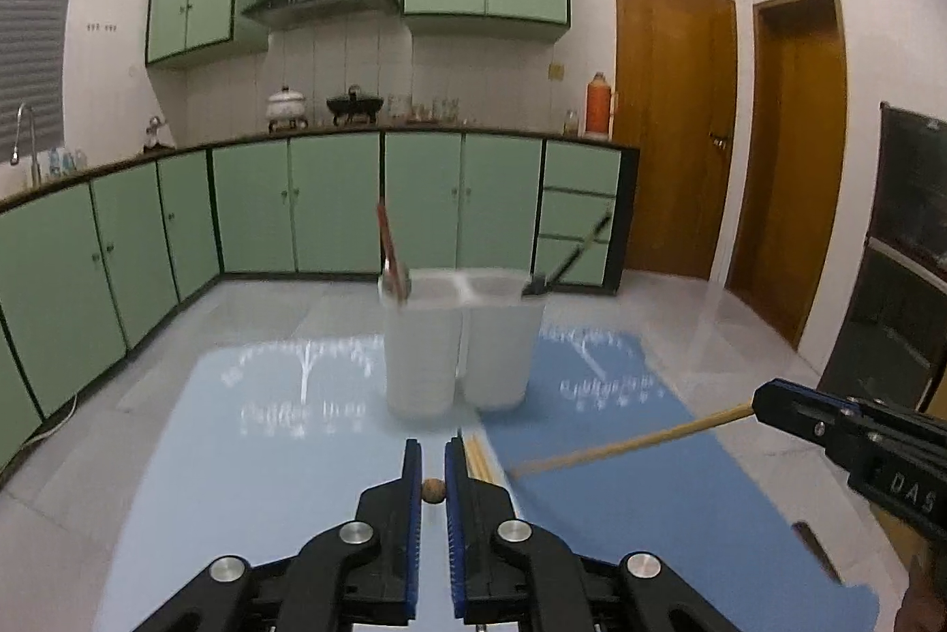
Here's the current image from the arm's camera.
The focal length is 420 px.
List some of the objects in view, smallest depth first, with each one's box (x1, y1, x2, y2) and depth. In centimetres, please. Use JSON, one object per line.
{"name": "orange thermos", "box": [585, 72, 612, 136], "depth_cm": 165.8}
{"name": "white cooking pot", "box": [266, 85, 306, 123], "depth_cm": 186.0}

